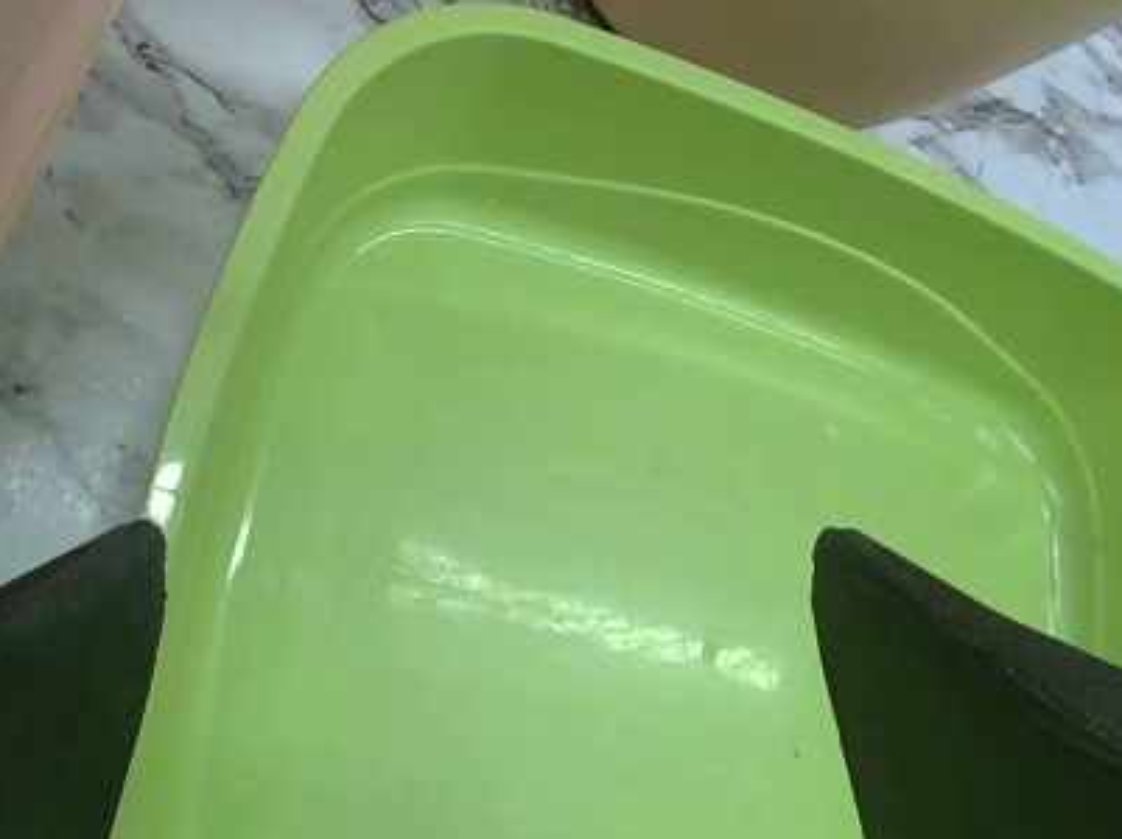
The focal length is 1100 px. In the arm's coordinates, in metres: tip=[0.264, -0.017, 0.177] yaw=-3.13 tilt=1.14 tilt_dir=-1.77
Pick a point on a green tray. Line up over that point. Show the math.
Green tray: at (577, 328)
Spot straight below the gripper: (255, 605)
Gap right in the picture ≈ 0.095 m
Gap up in the picture ≈ 0.089 m
Picture right, in the arm's axes = (cos(yaw), sin(yaw)) = (cos(-3.13), sin(-3.13)) = (-1.000, -0.012)
Picture up, in the arm's axes = (-sin(yaw), cos(yaw)) = (0.012, -1.000)
Move = gap right × picture right + gap up × picture up = 0.095 × (-1.000, -0.012) + 0.089 × (0.012, -1.000) = (-0.094, -0.090) m
Target = tip + move = (0.264, -0.017) + (-0.094, -0.090) = (0.170, -0.107) m
Distance to move = √((-0.094)² + (-0.090)²) = 0.130 m
Lined up already (within 0.02 m)? 0.130 ≥ 0.02, so no
